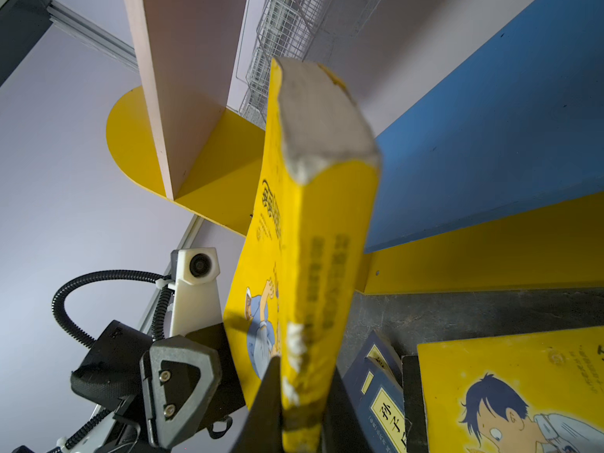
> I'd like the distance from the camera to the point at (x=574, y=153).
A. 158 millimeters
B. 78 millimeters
A.
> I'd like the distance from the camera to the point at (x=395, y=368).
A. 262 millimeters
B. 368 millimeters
B.
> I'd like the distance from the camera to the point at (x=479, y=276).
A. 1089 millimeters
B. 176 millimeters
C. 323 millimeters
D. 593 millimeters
C.
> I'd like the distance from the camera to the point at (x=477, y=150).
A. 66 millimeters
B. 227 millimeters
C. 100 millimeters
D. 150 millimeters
B.
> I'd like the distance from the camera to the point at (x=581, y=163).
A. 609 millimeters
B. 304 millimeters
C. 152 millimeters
C.
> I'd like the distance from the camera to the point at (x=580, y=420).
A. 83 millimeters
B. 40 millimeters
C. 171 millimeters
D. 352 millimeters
C.
